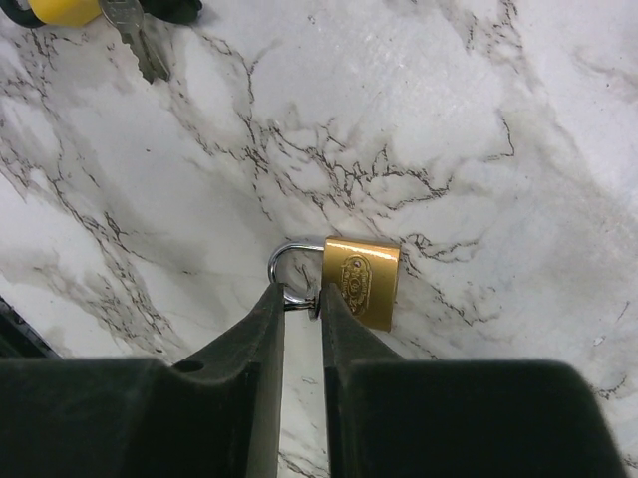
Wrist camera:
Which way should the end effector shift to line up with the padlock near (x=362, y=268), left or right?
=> right
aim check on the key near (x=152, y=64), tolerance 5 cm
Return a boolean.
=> false
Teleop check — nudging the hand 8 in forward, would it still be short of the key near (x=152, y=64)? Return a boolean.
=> false
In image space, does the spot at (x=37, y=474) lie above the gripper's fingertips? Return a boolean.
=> false
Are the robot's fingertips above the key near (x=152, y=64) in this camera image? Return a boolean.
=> false
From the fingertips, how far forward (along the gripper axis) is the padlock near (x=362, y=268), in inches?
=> roughly 0.5 in
